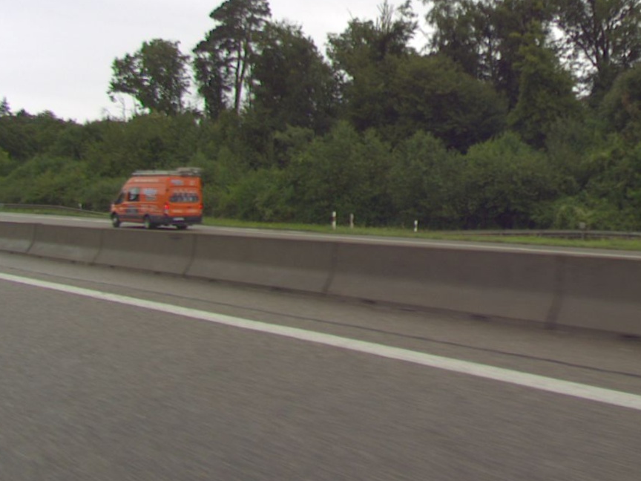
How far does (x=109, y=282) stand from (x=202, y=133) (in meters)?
69.1

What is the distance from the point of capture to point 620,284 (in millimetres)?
7367

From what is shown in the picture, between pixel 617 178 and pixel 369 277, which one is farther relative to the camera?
pixel 617 178

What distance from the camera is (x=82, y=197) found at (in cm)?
7773

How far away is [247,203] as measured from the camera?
59519 millimetres

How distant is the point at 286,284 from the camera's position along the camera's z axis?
1166 cm

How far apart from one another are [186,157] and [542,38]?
36621 mm

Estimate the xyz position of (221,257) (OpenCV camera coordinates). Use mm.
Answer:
(-1646, 277, 13417)

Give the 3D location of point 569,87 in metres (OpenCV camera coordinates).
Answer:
(21.82, -12.98, 62.04)

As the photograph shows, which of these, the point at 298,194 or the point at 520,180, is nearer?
the point at 520,180

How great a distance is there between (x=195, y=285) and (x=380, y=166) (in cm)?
4274

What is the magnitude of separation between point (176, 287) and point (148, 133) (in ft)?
234

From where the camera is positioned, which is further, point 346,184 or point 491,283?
point 346,184

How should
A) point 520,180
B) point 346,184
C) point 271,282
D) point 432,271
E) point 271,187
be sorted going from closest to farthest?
point 432,271 < point 271,282 < point 520,180 < point 346,184 < point 271,187

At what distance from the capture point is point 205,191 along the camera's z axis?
36915 mm

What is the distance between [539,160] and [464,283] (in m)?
40.1

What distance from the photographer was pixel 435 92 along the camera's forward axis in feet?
219

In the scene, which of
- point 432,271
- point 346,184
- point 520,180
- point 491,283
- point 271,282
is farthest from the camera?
point 346,184

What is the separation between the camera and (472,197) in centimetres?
4778

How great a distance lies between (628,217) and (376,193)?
1913 centimetres

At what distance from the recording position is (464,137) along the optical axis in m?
69.5

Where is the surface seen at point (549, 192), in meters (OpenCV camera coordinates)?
(15.02, -2.98, 47.03)

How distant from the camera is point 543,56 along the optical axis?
63.7m
